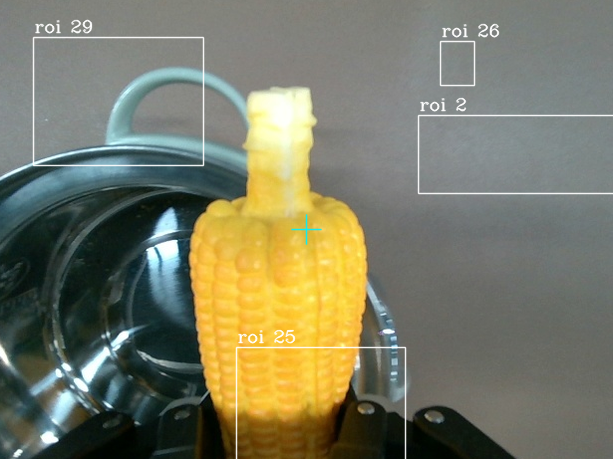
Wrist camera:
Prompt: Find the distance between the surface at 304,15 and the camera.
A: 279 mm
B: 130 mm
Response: A

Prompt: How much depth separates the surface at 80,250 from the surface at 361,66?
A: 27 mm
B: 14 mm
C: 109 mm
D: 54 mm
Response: D

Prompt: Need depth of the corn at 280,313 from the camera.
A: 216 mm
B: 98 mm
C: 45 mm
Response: B

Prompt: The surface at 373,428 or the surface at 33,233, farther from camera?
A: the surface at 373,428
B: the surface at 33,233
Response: B

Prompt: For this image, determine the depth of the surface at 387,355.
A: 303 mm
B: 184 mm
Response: B

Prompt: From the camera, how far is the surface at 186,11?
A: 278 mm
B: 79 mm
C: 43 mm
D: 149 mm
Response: A

